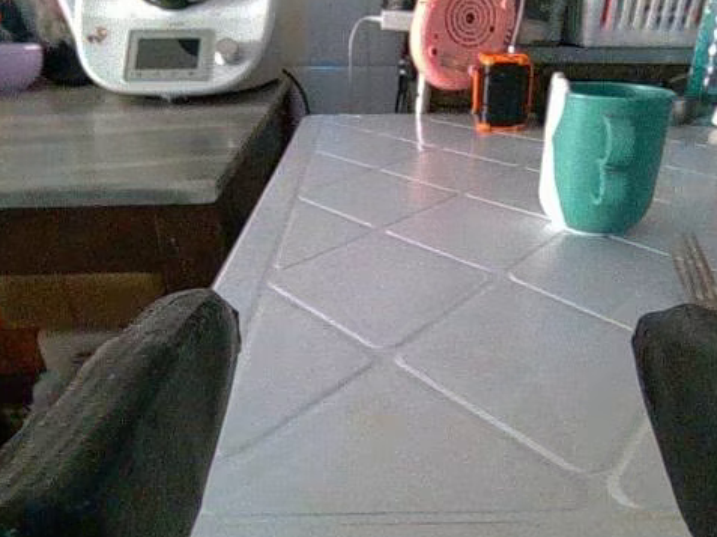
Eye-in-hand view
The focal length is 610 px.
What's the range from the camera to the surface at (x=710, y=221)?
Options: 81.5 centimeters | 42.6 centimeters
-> 42.6 centimeters
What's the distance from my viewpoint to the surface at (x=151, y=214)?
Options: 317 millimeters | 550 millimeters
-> 550 millimeters
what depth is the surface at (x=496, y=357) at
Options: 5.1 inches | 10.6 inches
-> 10.6 inches
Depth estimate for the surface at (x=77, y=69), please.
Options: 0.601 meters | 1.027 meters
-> 1.027 meters
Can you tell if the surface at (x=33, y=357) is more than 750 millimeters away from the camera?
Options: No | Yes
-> Yes
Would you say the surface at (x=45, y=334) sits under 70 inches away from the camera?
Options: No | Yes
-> Yes
